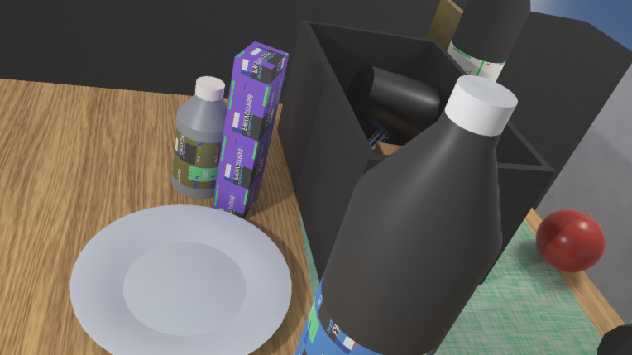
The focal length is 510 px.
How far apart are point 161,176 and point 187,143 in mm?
84

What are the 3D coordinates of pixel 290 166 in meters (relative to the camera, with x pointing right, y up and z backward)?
(-0.033, 0.014, -0.674)

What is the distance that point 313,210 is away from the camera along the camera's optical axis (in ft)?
1.880

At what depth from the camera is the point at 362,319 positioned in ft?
0.949

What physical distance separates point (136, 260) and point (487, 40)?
55.4cm

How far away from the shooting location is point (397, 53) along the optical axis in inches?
27.95

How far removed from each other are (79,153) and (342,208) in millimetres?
338

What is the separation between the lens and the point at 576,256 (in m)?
0.607

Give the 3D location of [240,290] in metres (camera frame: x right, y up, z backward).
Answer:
(-0.075, -0.112, -0.502)

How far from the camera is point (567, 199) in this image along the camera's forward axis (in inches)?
42.63

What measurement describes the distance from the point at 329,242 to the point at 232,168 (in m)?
0.131

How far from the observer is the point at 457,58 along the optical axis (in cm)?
76.2

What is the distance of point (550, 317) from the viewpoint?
0.579m

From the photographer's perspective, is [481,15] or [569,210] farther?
[481,15]

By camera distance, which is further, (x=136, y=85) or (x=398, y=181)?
(x=136, y=85)

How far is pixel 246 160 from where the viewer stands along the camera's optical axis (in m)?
0.536

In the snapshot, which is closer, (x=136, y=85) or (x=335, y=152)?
(x=335, y=152)
